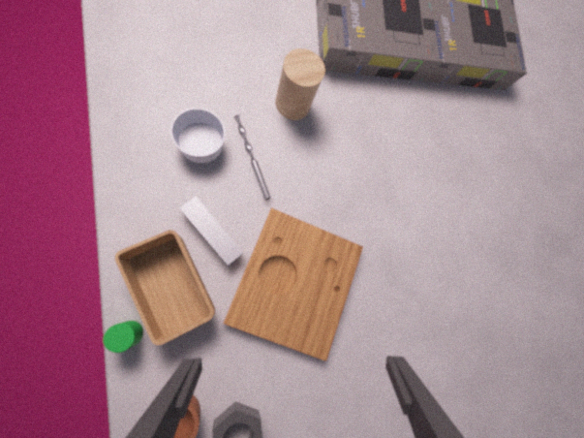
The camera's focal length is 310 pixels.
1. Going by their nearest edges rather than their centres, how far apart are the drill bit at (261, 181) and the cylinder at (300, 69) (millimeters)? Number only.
40
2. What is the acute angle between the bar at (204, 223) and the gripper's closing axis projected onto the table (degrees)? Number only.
49
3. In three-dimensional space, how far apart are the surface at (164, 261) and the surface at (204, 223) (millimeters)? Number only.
49
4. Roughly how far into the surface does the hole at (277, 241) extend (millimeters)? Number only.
4
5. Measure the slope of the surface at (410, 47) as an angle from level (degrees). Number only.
0
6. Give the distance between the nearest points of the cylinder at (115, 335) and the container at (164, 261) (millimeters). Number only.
9
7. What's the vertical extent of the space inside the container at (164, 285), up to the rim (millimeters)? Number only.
28
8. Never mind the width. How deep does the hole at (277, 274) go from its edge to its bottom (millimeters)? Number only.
7
